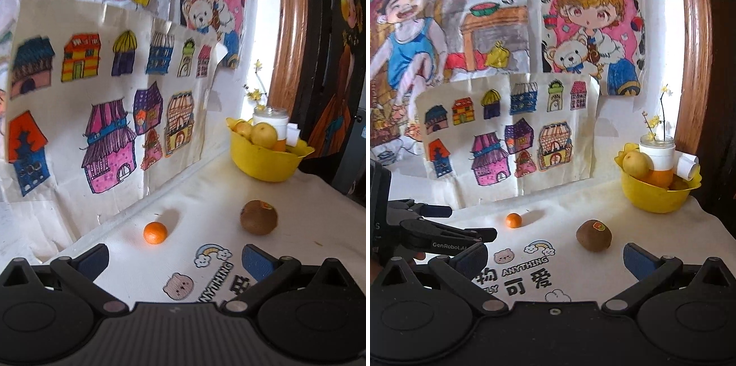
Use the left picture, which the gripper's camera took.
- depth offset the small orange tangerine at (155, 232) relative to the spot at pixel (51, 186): 9.0cm
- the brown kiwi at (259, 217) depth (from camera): 30.3cm
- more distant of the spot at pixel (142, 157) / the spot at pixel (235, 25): The spot at pixel (235, 25)
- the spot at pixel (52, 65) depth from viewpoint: 13.2cm
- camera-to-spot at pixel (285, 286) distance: 7.3cm
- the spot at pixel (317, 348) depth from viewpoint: 3.3cm
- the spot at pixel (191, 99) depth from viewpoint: 33.8cm
